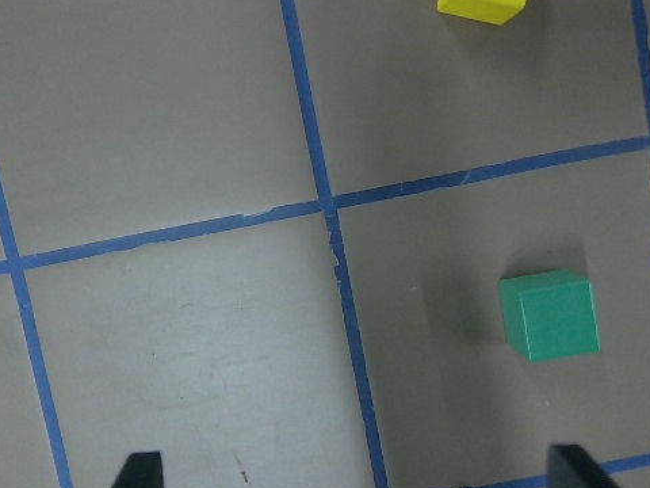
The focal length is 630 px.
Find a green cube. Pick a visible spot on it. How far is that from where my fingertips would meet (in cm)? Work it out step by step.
Where the fingertips would meet: pixel (350, 462), depth ~ 16.0 cm
Green cube: pixel (549, 308), depth ~ 41.9 cm
Ahead = object depth - fingertip depth = 41.9 - 16.0 = 25.9 cm
Right of the fingertips ~ 15.3 cm
Down from the fingertips ~ -1.0 cm
Distance = sqrt(ahead**2 + right**2 + down**2) = sqrt(25.9**2 + 15.3**2 + (-1.0)**2) = 30.1 cm
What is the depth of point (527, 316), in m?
0.42
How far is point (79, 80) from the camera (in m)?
0.46
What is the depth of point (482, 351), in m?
0.47
